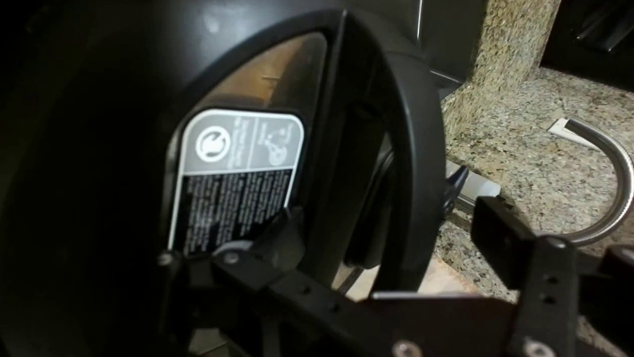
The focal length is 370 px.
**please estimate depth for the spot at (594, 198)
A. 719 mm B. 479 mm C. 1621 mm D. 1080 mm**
A

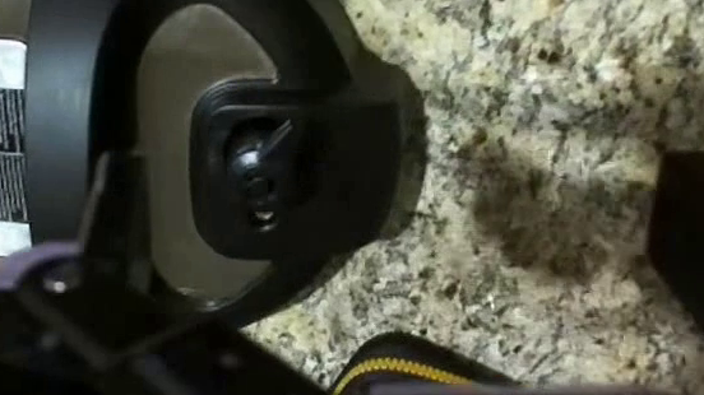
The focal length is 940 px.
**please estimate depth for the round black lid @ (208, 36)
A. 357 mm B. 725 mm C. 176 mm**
A

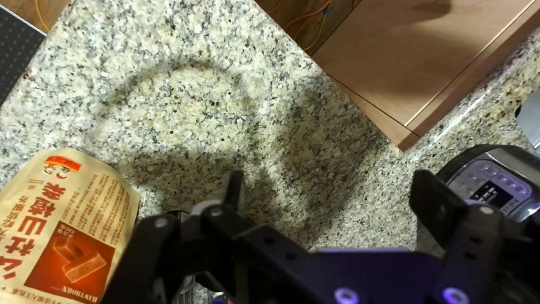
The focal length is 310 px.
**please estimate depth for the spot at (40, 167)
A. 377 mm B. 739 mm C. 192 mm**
A

